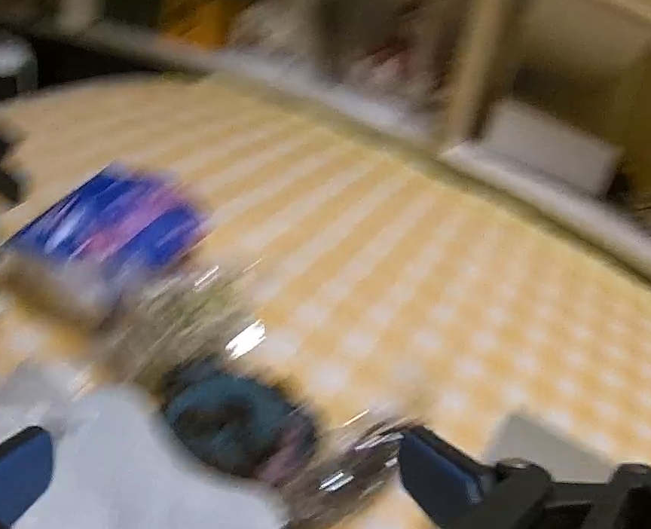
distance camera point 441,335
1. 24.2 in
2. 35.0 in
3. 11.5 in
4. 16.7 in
4. 16.7 in
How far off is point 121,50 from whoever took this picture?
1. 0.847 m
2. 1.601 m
1. 0.847 m
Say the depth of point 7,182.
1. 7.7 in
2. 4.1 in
1. 7.7 in
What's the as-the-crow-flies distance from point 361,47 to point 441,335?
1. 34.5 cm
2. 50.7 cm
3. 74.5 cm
2. 50.7 cm
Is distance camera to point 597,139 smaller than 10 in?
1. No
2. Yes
1. No
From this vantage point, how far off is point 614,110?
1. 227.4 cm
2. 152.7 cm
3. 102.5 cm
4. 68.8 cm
4. 68.8 cm
